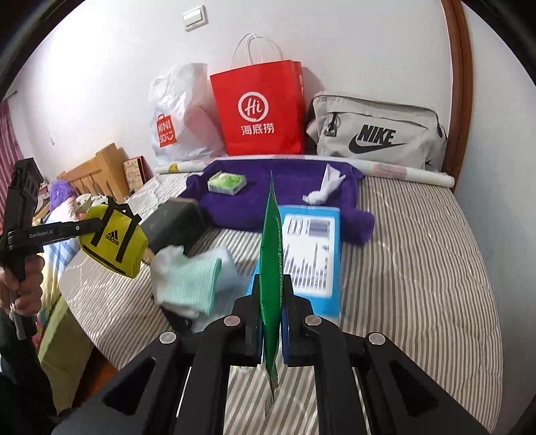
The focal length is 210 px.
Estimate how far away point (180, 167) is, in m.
0.573
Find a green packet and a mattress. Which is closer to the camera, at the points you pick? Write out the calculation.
Green packet: pixel (270, 268), depth: about 9.4 cm
Mattress: pixel (417, 284), depth: about 22.2 cm
Comparison: 9.4 < 22.2
Answer: green packet
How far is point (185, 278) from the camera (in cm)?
21.2
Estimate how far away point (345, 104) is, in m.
0.408
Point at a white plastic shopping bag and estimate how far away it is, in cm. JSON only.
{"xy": [183, 132], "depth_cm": 50.5}
